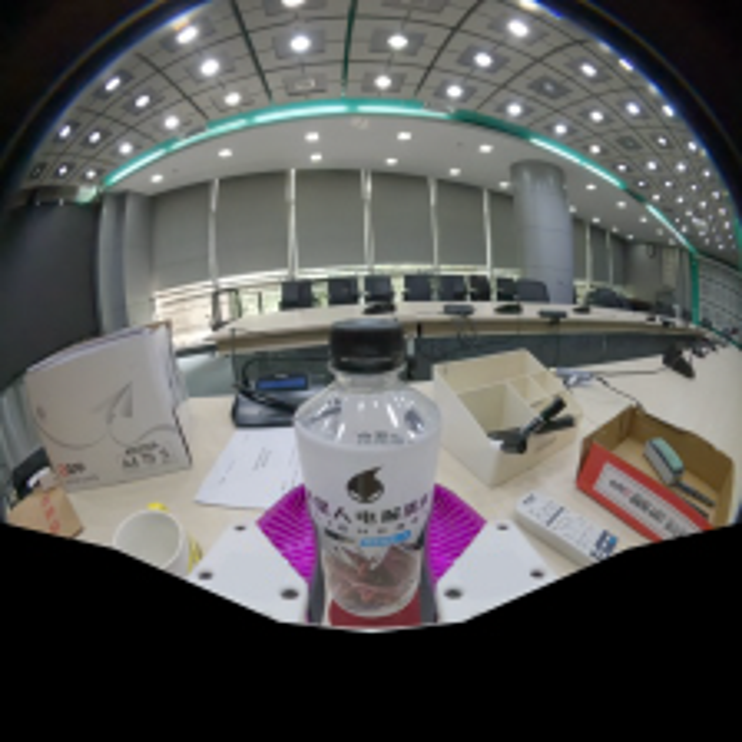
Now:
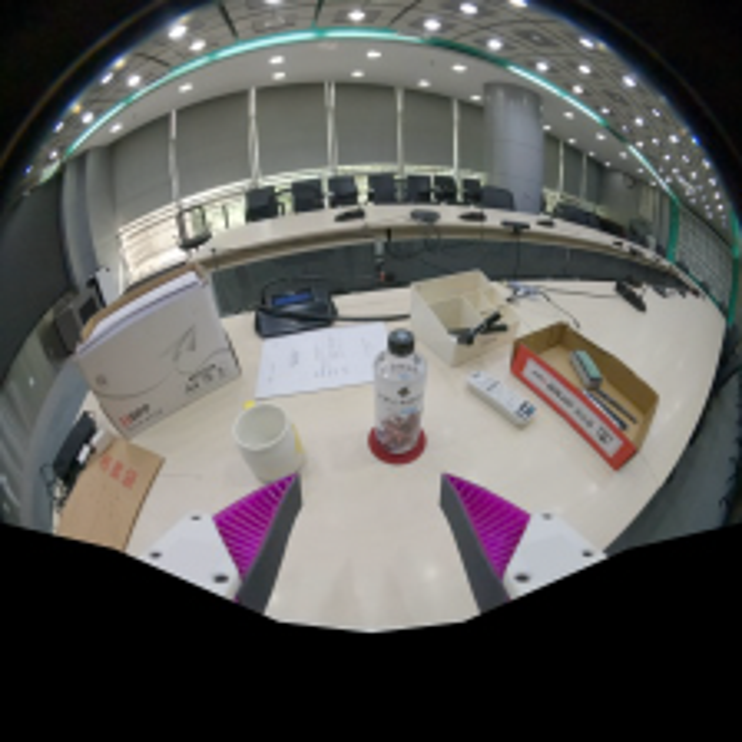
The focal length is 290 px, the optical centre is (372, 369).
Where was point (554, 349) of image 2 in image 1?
[624, 444]
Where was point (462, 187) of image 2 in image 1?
[495, 286]
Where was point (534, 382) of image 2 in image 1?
[613, 497]
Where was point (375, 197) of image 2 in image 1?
[410, 296]
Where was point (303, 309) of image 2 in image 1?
[292, 398]
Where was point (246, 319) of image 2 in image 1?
[226, 402]
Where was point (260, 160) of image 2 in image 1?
[298, 251]
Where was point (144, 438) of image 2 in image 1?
[77, 498]
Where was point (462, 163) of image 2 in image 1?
[495, 262]
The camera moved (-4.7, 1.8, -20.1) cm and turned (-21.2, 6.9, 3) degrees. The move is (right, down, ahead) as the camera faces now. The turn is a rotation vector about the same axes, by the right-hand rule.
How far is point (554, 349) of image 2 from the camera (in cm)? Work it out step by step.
Match in image 1: (624, 444)
Lens distortion: too large to triangulate
Depth ≈ 62.0 cm
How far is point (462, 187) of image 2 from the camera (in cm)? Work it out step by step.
Match in image 1: (495, 286)
Lens distortion: too large to triangulate
Depth ≈ 504.7 cm
